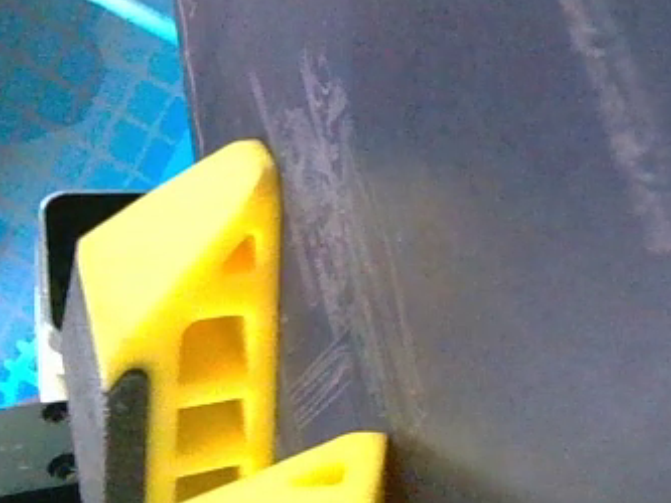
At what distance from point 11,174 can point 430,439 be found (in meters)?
0.689

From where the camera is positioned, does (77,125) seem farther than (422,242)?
Yes

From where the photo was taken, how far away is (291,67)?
0.109 meters

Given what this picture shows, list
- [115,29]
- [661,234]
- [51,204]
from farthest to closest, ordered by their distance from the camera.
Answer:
[115,29] > [51,204] > [661,234]

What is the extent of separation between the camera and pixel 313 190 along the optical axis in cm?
10.5

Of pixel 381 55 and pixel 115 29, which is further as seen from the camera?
pixel 115 29

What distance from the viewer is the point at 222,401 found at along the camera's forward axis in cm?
12.4

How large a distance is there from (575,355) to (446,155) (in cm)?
2.3

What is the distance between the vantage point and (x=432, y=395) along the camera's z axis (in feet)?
0.243

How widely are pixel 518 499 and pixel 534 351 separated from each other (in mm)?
13

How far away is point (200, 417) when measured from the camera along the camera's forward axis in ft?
0.413

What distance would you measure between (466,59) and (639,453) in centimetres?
3.4

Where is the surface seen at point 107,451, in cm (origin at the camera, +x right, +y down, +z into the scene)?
(-3.1, 2.8, 11.8)

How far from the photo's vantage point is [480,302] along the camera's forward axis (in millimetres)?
64

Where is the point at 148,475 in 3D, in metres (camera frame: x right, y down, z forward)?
(-0.027, 0.032, 0.122)

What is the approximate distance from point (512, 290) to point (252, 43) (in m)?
0.082

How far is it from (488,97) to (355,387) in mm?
44

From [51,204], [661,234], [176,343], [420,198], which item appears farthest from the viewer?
[51,204]

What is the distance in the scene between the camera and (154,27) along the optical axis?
2.195 ft

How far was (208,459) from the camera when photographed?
0.415 feet

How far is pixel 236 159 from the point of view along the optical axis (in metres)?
0.125

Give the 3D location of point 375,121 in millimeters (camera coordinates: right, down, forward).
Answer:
(4, -14, 83)
